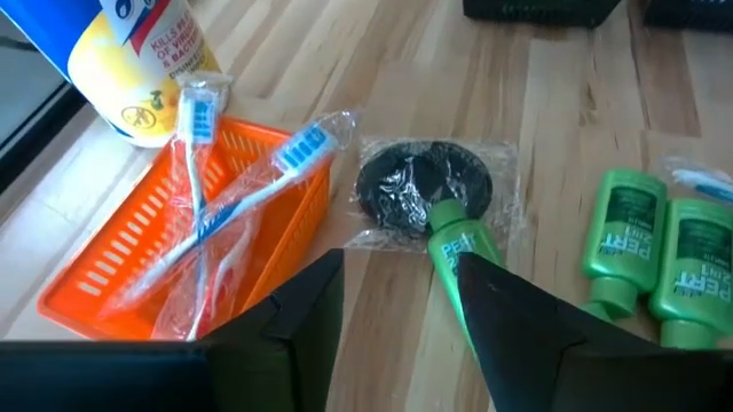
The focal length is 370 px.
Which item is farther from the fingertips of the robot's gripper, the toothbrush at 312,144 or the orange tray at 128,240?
orange tray

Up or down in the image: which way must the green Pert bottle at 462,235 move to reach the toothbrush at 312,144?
up

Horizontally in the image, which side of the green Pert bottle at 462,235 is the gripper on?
left

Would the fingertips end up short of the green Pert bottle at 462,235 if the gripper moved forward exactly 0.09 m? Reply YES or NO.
YES

